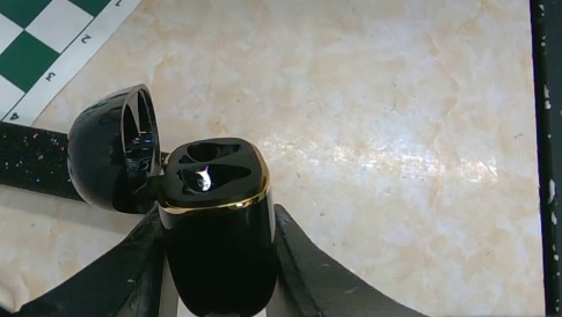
Operator: What is the distance between the camera and the spot at [269, 51]?
Robot: 35.3 centimetres.
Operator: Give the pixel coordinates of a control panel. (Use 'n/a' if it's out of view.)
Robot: n/a
Operator: What's the z-distance of the glossy black charging case at [221, 257] from the camera? (Use 'n/a' if it's out of view.)
Robot: 9.5 centimetres.
